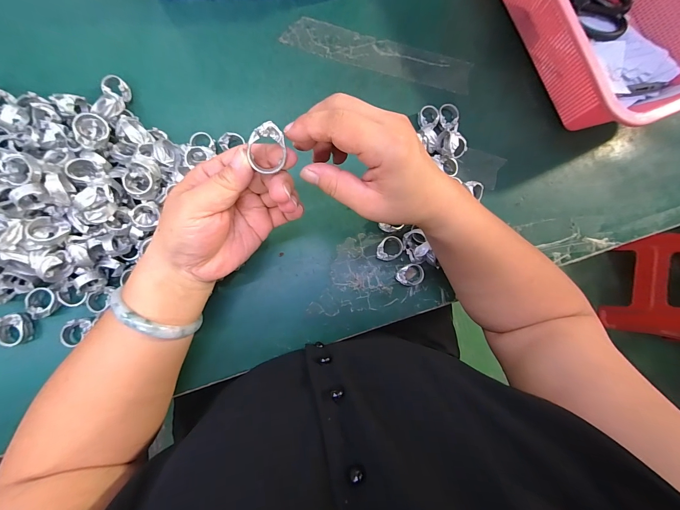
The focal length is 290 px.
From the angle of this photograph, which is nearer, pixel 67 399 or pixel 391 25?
pixel 67 399

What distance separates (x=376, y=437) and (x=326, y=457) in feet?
0.111

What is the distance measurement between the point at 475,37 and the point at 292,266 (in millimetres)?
364

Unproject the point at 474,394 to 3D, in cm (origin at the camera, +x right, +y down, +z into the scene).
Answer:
(9.6, 10.1, 21.0)

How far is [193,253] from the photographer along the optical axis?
0.668ft

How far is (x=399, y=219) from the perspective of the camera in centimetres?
21.1

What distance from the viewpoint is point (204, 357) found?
0.969ft

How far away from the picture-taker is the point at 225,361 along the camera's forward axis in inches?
11.74

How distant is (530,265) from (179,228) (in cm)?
29.0

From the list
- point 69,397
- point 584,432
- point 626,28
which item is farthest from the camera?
point 626,28

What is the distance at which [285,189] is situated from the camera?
0.199 metres

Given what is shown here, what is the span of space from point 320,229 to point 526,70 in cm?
32.9

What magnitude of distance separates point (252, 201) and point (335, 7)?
28.6 cm

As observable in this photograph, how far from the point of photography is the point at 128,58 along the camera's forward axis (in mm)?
320

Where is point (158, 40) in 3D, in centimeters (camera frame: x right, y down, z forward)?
(-20.2, -23.9, 32.6)

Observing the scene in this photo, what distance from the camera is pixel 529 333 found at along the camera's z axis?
269 millimetres

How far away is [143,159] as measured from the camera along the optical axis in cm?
26.8

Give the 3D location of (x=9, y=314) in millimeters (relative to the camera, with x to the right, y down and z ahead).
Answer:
(-307, 56, 272)

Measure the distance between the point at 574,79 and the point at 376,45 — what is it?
0.739 ft

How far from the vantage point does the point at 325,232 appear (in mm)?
329

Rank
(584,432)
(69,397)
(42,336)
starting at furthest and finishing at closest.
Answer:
(42,336)
(69,397)
(584,432)

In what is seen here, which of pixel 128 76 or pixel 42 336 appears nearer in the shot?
pixel 42 336

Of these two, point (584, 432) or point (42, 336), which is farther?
point (42, 336)
